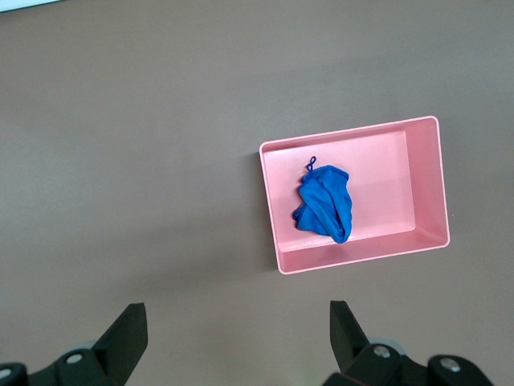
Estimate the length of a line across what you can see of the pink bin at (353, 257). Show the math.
Real size ~ 33.1 cm
Opposite edges: (269, 209), (444, 181)
Size in pixels = sqrt((444 - 269)**2 + (209 - 181)**2) = 177 px
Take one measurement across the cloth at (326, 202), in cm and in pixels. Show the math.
Real size ~ 13.5 cm
Opposite edges: (316, 233), (339, 169)
Size in pixels = sqrt((339 - 316)**2 + (233 - 169)**2) = 68 px
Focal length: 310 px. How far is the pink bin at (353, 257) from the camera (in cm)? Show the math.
Depth = focal length * real size / size in pixels = 310 * 33.1 / 177 = 58.0 cm
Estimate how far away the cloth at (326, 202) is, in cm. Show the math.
Depth = focal length * real size / size in pixels = 310 * 13.5 / 68 = 61.5 cm
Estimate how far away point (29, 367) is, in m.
0.670
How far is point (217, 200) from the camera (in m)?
0.644
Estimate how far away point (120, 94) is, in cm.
61.7
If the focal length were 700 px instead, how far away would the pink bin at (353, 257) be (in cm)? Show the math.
Depth = focal length * real size / size in pixels = 700 * 33.1 / 177 = 130.9 cm
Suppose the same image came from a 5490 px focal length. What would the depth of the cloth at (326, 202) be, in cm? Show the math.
Depth = focal length * real size / size in pixels = 5490 * 13.5 / 68 = 1089.9 cm
